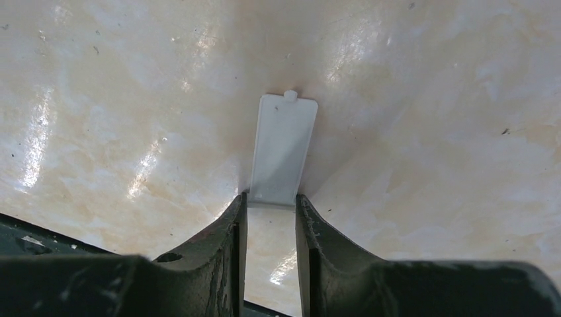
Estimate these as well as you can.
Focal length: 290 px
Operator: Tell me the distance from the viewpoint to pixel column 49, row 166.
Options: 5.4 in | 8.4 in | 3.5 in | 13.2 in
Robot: 5.4 in
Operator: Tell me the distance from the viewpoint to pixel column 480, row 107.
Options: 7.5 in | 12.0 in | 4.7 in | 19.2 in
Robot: 4.7 in
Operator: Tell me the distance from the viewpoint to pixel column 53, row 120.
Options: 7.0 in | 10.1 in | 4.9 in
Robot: 4.9 in
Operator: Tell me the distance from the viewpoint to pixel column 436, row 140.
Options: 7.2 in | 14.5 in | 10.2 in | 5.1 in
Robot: 5.1 in
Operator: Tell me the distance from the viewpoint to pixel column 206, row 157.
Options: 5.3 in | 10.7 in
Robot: 5.3 in
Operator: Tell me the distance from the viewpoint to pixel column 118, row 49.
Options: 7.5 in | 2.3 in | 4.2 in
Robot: 4.2 in
